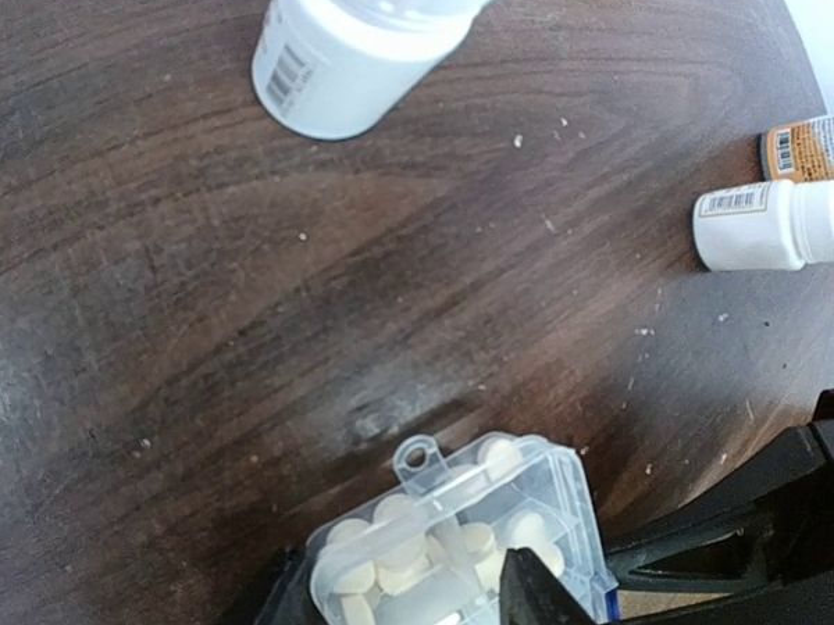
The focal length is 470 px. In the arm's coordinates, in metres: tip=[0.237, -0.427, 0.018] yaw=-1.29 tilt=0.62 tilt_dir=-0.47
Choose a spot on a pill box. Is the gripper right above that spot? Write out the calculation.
Pill box: pixel (462, 536)
Going straight down, the gripper lands at: (406, 571)
Error right in the picture ~ 0.013 m
Error up in the picture ~ 0.007 m
Picture right, in the arm's axes = (cos(yaw), sin(yaw)) = (cos(-1.29), sin(-1.29)) = (0.277, -0.961)
Picture up, in the arm's axes = (-sin(yaw), cos(yaw)) = (0.961, 0.277)
Move = error right * picture right + error up * picture up = 0.013 * (0.277, -0.961) + 0.007 * (0.961, 0.277) = (0.010, -0.011) m
Goal = tip + move = (0.237, -0.427) + (0.010, -0.011) = (0.247, -0.438) m
Distance to move = sqrt(0.010**2 + (-0.011)**2) = 0.015 m
Lined up (within 0.02 m)? 0.015 < 0.02, so yes
